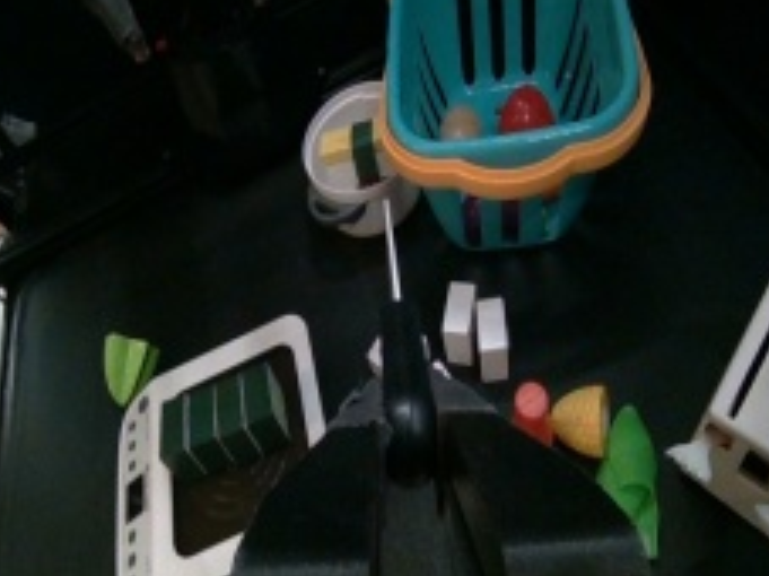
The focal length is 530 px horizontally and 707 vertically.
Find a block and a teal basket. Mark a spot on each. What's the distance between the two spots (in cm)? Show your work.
Block: pixel (462, 296), depth ≈ 41.1 cm
Teal basket: pixel (486, 1), depth ≈ 50.9 cm
Offset in the image plane ≈ 22.3 cm
Depth offset = 50.9 - 41.1 = 9.8 cm
Distance = sqrt(offset in the image plane^2 + depth offset^2) = sqrt(22.3^2 + 9.8^2) = 24.4 cm
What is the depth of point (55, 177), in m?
0.672
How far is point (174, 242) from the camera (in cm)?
57.6
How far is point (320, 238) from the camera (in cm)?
52.3
